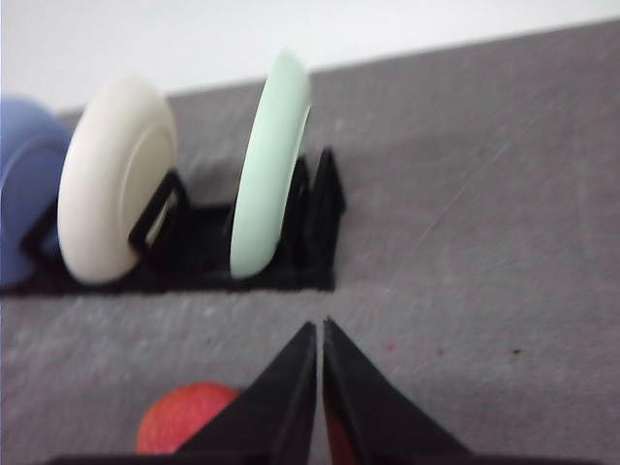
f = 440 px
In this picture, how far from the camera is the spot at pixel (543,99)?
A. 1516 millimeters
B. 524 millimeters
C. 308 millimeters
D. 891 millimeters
B
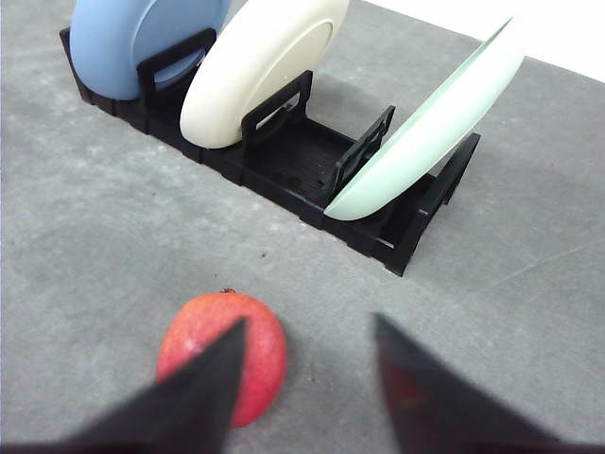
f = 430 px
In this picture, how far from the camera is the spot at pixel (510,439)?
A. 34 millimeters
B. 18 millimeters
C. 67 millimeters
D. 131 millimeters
C
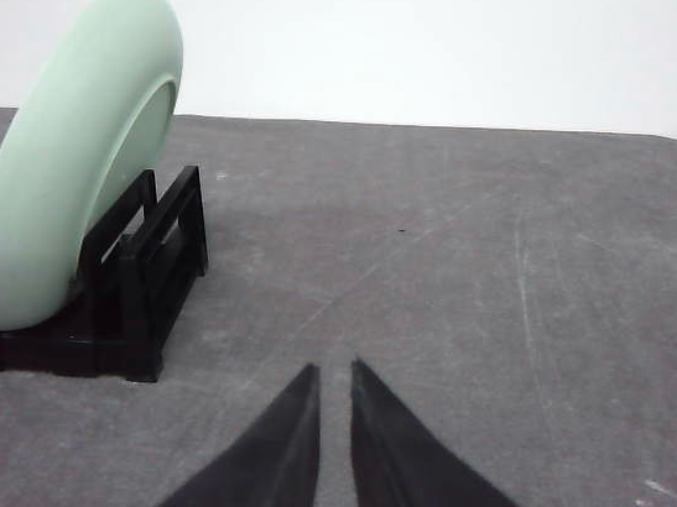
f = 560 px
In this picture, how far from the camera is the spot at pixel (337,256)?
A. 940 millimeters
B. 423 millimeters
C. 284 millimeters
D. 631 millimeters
B
